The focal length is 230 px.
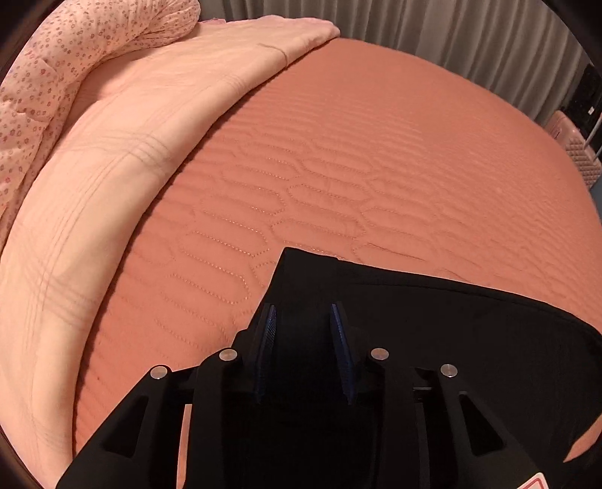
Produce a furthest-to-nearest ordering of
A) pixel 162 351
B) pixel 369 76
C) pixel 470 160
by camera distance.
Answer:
pixel 369 76 > pixel 470 160 > pixel 162 351

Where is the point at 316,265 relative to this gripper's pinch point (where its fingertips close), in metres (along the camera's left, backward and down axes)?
(-0.009, -0.011, -0.027)

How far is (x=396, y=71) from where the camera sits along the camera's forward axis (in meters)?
0.341

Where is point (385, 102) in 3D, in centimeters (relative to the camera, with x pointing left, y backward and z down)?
(-11.3, -25.4, -20.2)

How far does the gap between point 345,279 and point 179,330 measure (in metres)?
0.104

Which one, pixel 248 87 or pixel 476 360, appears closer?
pixel 476 360

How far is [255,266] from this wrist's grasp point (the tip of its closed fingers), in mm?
40

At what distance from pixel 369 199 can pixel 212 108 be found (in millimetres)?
176

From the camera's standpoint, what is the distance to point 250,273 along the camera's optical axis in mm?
138

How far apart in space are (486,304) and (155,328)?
0.228 m

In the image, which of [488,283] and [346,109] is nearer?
[488,283]

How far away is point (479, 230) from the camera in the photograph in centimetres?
16.3

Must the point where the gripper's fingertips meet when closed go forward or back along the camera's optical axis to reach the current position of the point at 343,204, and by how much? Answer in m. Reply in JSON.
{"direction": "forward", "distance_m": 0.034}

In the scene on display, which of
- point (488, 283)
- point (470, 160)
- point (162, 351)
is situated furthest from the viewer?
point (470, 160)

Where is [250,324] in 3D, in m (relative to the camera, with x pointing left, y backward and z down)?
(0.029, -0.123, 0.040)

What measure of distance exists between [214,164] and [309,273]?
0.411 feet

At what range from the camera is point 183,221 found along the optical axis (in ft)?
0.501

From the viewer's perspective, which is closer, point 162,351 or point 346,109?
point 162,351

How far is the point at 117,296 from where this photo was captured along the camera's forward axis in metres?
0.123

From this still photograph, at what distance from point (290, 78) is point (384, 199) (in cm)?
25.4

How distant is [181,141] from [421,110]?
30.9 centimetres

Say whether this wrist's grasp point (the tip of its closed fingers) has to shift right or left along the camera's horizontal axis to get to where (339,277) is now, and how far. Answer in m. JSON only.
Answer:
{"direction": "right", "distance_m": 0.023}

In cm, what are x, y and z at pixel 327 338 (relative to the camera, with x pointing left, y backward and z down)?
(-1.4, -12.0, 4.7)

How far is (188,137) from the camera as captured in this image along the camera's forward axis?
0.571 feet

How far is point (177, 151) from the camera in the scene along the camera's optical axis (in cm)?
16.8

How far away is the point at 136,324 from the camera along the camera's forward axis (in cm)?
11.7

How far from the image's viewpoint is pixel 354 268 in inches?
5.55
